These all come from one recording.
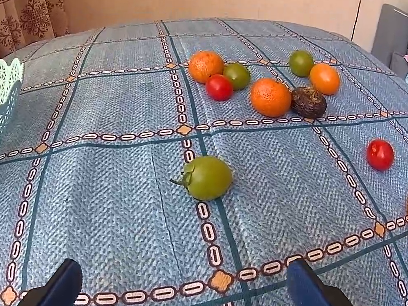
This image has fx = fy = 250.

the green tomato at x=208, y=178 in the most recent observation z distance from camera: 15.0 centimetres
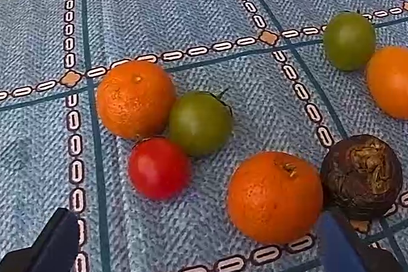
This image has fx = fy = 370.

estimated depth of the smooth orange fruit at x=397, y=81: 17.6 centimetres
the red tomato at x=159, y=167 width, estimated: 2.8 centimetres
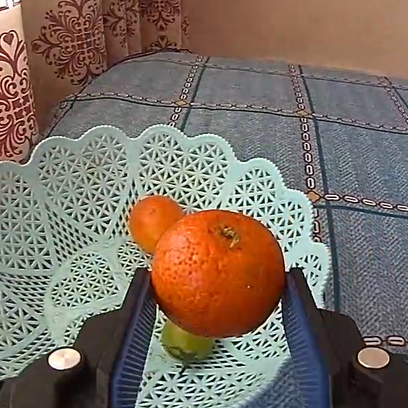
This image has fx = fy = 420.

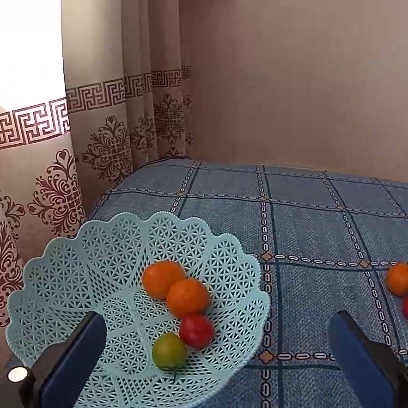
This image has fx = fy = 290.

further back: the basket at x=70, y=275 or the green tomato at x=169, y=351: The basket
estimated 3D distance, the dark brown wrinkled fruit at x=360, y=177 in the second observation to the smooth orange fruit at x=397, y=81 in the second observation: 6.4 centimetres
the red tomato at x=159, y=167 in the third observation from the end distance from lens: 15.5 centimetres
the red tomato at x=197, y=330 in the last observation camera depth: 21.5 centimetres
